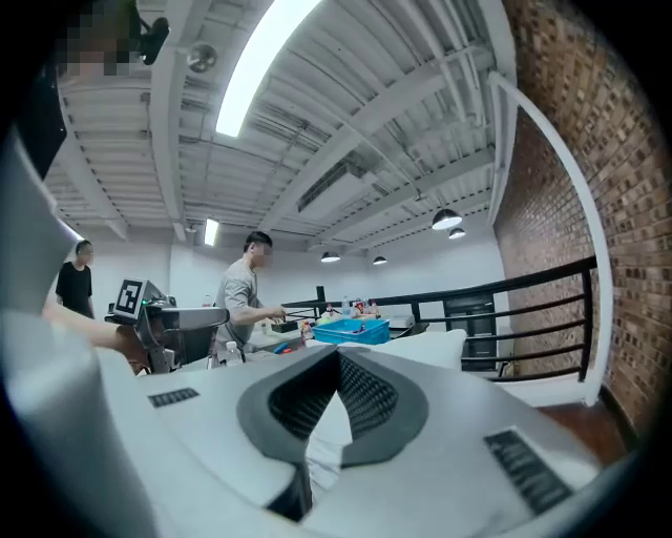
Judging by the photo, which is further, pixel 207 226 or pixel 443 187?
pixel 443 187

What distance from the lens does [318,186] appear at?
2.581m

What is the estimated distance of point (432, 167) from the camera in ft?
7.931

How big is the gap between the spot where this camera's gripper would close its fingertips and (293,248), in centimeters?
535.2

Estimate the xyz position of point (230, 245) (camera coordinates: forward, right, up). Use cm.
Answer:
(395.1, -297.7, 52.9)

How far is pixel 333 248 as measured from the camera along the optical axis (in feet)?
19.305

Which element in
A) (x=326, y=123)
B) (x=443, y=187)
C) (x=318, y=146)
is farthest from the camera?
(x=443, y=187)

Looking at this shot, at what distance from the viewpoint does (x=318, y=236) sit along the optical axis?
503.6 cm

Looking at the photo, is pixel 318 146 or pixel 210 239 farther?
pixel 210 239

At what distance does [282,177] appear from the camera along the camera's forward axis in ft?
7.717

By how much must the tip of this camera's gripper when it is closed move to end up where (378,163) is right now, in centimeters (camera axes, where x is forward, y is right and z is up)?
(200.1, 64.5, 157.3)

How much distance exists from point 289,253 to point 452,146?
4.976 meters

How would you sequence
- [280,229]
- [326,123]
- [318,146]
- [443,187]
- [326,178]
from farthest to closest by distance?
1. [280,229]
2. [443,187]
3. [326,178]
4. [318,146]
5. [326,123]

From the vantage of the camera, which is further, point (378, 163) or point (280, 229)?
point (280, 229)

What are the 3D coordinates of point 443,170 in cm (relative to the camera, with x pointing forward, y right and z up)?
(235.1, 199.6, 173.7)

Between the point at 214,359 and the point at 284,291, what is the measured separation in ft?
13.602

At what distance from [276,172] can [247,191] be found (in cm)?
73.8

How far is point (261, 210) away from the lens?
323.1 centimetres

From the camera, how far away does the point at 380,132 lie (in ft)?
5.659

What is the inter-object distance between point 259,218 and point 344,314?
3.298 metres

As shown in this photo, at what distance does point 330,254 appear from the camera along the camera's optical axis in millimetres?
4294

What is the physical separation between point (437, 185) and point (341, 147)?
2.007 metres

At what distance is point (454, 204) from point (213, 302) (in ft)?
22.615

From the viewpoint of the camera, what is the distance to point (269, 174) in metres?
2.245

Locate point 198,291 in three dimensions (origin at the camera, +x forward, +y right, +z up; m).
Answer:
(3.234, -3.478, -0.697)

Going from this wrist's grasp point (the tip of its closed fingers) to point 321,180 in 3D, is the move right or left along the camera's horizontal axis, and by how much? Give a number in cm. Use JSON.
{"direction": "left", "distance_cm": 24.0}

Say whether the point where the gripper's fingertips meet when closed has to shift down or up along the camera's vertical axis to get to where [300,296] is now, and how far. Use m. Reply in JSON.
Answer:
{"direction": "down", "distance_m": 1.026}
